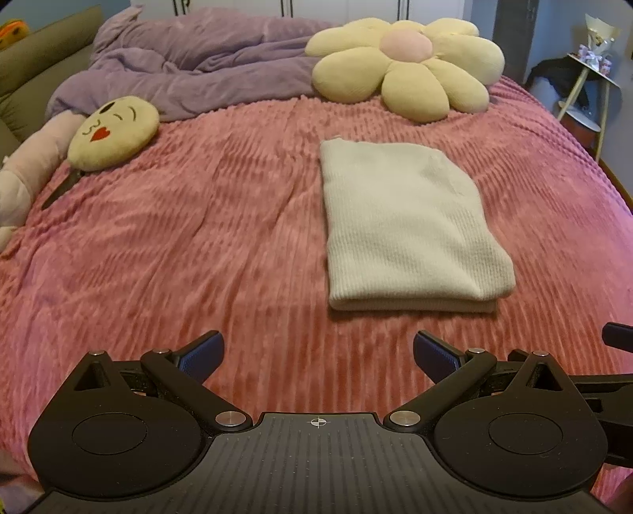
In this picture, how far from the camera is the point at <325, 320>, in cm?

28.5 cm.

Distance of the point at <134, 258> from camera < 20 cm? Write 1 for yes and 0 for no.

0

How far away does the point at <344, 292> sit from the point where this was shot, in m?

About 0.272 m from the camera.

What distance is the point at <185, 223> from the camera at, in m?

About 0.382 m from the camera.

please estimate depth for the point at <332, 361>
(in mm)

260 mm or so.

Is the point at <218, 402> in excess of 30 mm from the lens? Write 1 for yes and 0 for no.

1

